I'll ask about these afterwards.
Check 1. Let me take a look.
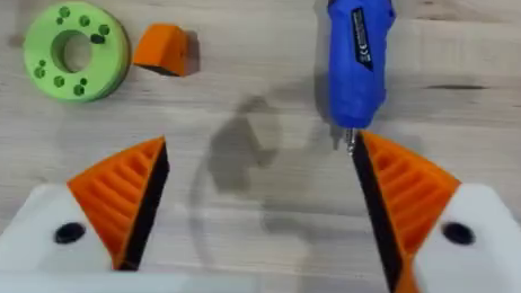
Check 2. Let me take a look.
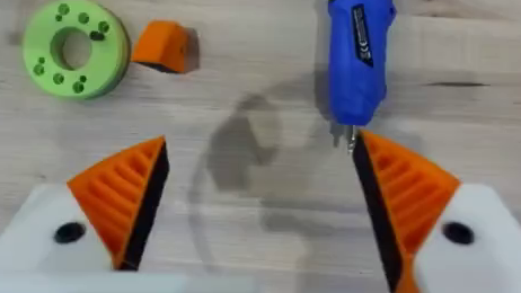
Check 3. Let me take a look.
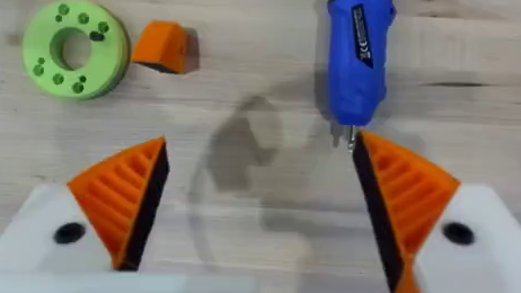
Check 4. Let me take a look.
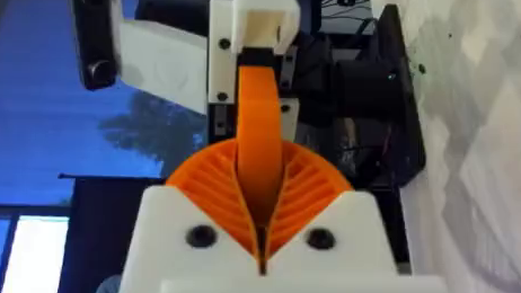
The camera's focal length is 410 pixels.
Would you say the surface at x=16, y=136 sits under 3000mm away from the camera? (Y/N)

Y.

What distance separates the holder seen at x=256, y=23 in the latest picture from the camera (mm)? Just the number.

238

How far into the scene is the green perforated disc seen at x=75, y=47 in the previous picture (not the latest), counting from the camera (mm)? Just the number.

367

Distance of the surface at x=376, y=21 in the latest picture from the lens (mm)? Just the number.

503

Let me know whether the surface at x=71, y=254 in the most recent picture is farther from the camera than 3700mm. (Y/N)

N.

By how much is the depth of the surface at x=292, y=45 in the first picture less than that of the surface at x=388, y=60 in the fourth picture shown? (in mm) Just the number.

74

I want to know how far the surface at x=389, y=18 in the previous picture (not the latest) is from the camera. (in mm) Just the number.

334

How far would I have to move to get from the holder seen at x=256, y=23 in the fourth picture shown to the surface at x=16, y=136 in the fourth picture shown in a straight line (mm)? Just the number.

2423

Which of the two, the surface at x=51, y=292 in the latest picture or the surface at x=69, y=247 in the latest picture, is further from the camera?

surface at x=51, y=292 in the latest picture

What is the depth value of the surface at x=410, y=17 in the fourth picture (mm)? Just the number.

418

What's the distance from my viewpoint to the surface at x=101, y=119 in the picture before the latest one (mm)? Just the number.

376

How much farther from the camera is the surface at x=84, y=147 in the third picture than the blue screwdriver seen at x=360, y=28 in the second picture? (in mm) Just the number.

56

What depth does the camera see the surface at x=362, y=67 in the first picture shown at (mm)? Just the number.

324

